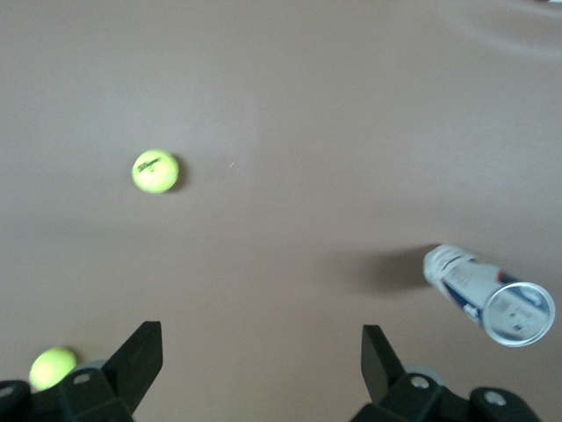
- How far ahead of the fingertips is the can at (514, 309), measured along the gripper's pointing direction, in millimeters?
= 246
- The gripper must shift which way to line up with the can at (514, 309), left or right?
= right
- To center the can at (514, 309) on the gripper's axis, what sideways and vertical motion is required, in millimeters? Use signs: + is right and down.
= 294, 77
